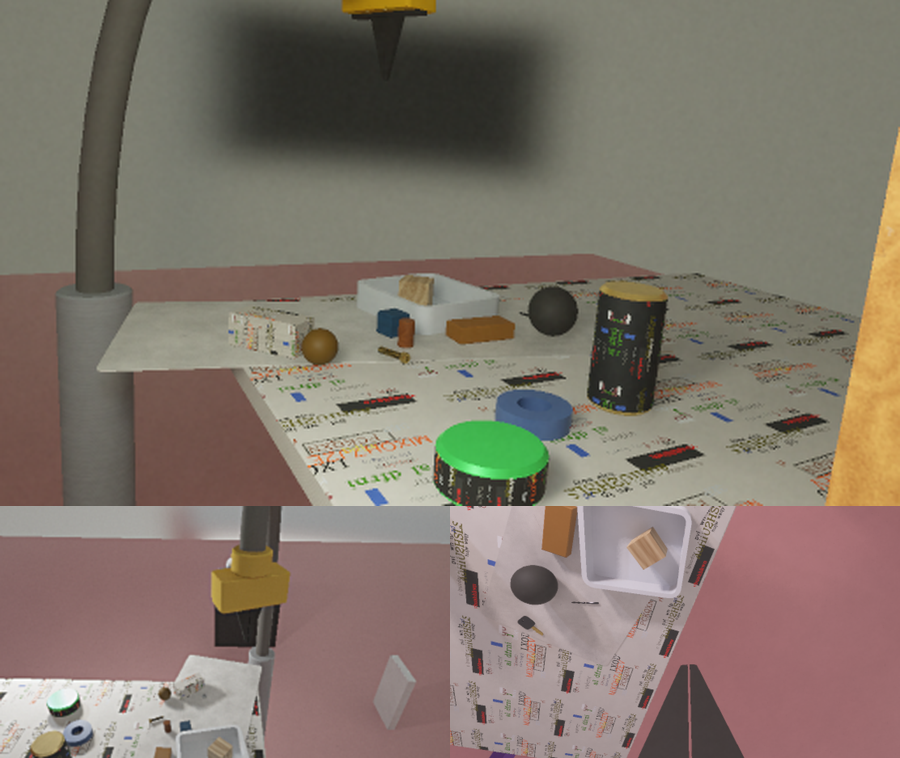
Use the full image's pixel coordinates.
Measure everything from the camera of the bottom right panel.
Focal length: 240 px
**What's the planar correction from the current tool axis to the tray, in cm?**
left by 10.5 / up by 1.4

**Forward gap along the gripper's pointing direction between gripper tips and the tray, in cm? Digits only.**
32.0

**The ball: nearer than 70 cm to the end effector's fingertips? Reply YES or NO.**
YES

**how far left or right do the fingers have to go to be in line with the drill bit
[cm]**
left by 19.5

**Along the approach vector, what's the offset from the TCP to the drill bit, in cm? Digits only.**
32.4

